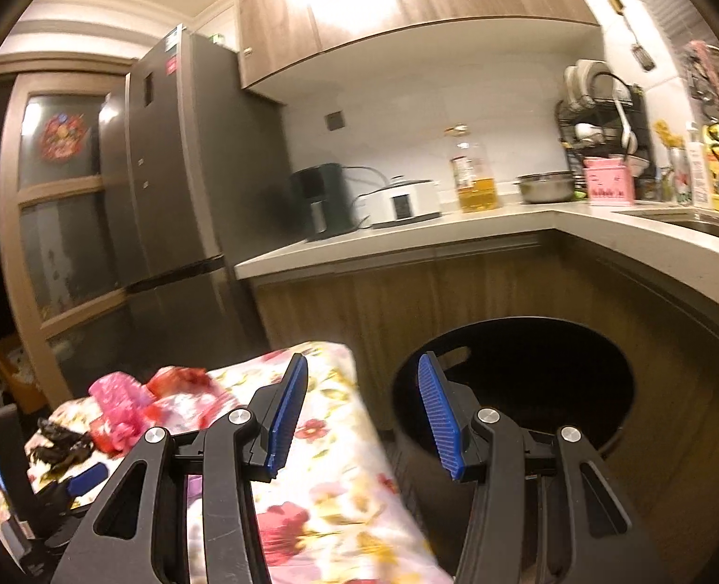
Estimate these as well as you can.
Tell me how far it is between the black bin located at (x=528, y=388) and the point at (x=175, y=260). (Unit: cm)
102.2
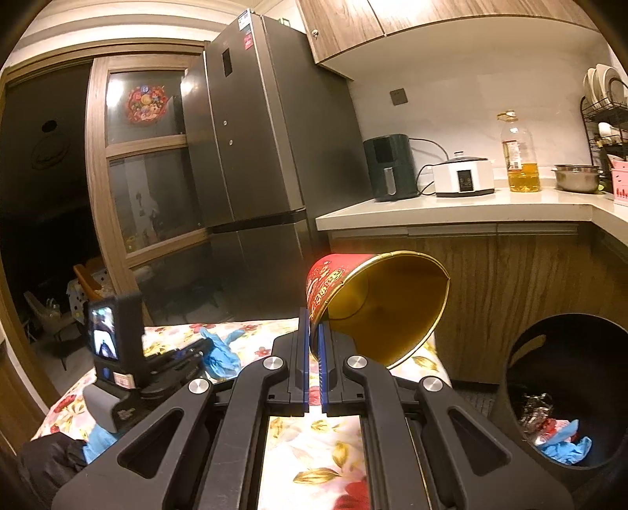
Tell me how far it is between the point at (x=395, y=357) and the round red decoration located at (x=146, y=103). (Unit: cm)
164.5
